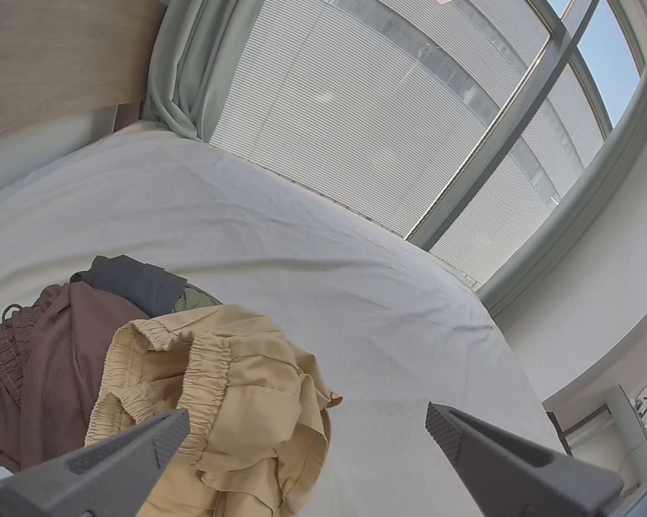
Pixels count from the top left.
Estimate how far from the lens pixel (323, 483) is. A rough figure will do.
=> ~26 centimeters
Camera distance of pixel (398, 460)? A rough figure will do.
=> ~34 centimeters
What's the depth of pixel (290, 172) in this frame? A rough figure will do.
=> ~126 centimeters
